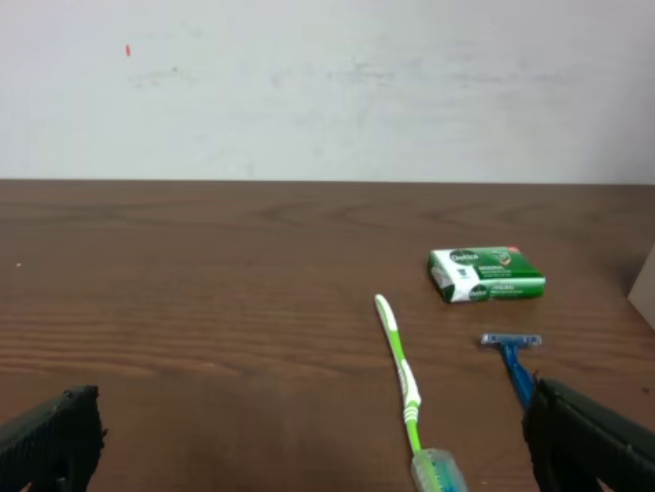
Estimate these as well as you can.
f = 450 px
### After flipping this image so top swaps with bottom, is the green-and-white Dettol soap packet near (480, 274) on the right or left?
Right.

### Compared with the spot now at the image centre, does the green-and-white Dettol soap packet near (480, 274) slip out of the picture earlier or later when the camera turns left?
Earlier.

